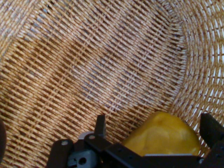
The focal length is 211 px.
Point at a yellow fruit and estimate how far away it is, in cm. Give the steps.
Location: (162, 137)
Edge pixels: (131, 133), (195, 133)
Size in pixels = 195 - 131 = 64 px
True size ≈ 5.5 cm
Depth = focal length · true size / size in pixels = 211 · 5.5 / 64 = 18.1 cm
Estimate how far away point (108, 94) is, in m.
0.221
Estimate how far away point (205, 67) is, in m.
0.224
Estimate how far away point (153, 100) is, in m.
0.229
